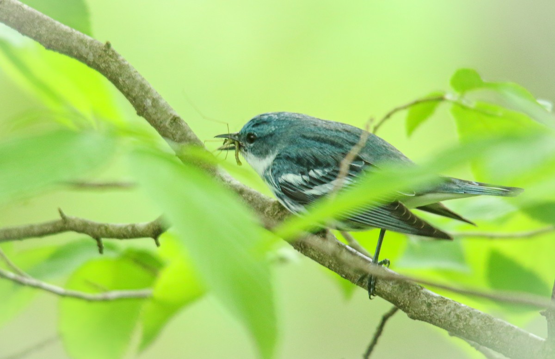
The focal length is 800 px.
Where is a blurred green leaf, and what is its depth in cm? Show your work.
Position in the image: (169, 298)
Opposite edges: (138, 347), (189, 264)
Span in pixels = sqrt((189 - 138)^2 + (347 - 264)^2) = 97 px
Real span ≈ 3.5 cm
Distance from the camera = focal length * real span / span in pixels = 800 * 3.5 / 97 = 28.9 cm
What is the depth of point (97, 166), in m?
0.180
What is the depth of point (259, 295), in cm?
17.1
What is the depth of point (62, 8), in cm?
25.1
